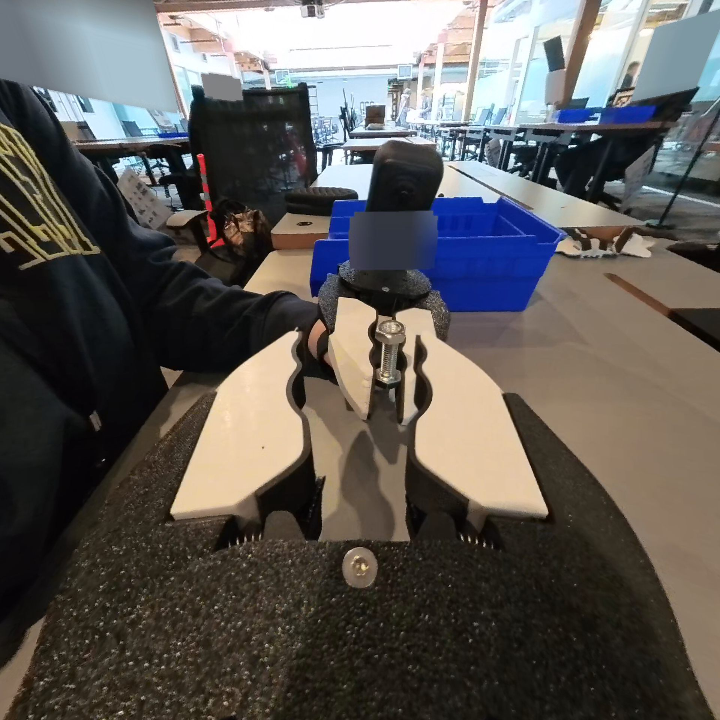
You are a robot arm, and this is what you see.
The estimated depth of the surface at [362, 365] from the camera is 16 cm.
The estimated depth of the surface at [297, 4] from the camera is 484 cm.
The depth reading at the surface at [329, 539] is 19 cm.
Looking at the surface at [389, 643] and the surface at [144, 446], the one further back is the surface at [144, 446].
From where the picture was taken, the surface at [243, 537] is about 6 cm away.
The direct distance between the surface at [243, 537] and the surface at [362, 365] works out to 11 cm.
